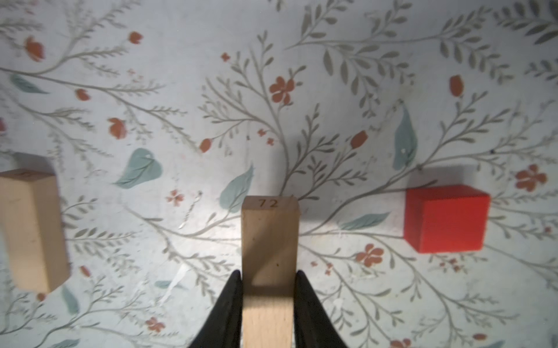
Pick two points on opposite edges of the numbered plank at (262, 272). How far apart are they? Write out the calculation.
Physical size ≈ 2.3 cm
Edges: (242, 272), (295, 272)
Size in the image = 295 - 242 = 53 px
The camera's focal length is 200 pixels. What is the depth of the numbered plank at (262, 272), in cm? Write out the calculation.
Depth = focal length · physical size / size in the image = 200 · 2.3 / 53 = 8.7 cm
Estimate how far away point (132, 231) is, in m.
0.130
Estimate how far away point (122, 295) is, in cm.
14.4
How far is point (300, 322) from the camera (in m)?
0.079
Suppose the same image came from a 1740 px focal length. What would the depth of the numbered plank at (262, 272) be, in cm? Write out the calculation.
Depth = focal length · physical size / size in the image = 1740 · 2.3 / 53 = 75.5 cm
